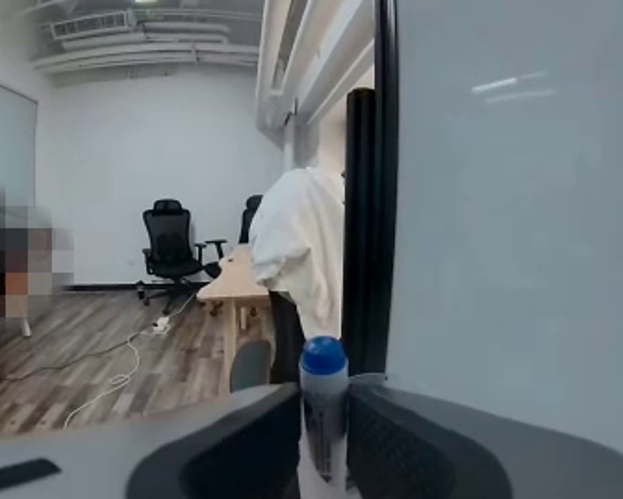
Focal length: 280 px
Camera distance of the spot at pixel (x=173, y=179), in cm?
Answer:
The depth is 296 centimetres.
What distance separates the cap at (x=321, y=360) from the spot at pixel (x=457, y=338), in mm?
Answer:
Approximately 64 millimetres.
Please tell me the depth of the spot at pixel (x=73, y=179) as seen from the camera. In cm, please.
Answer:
Around 267 centimetres.
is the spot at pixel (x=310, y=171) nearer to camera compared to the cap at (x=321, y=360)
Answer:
no
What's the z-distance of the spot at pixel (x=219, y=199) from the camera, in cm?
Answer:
It's about 311 centimetres away.
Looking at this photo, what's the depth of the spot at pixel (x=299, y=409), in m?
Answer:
About 0.10 metres.
